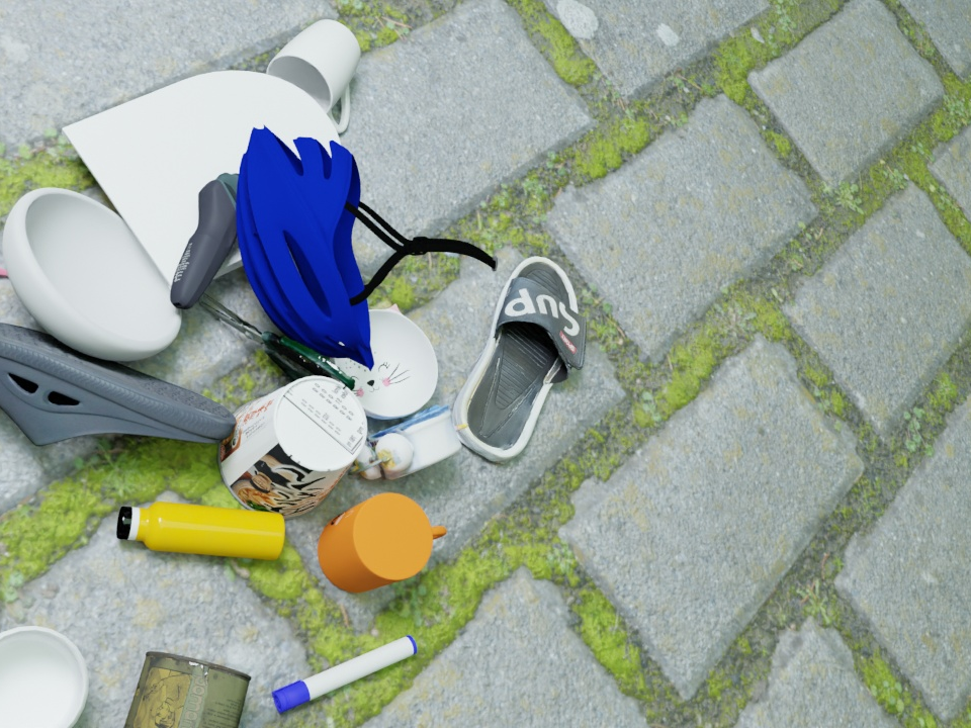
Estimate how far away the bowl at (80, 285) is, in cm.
83.0
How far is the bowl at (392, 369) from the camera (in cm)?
94.8
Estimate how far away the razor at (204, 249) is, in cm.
86.9
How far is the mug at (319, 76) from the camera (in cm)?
103.7
